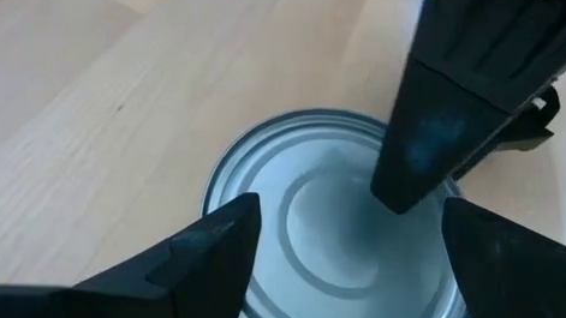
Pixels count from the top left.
| the spot at (x=237, y=133) distance from lens | 14.1 centimetres. |
| depth to the spot at (x=19, y=184) | 11.4 centimetres. |
| the spot at (x=332, y=96) vs the spot at (x=511, y=306) closest | The spot at (x=511, y=306). |
| measured depth of the spot at (x=464, y=264) | 9.1 centimetres. |
| depth of the spot at (x=326, y=264) | 11.7 centimetres. |
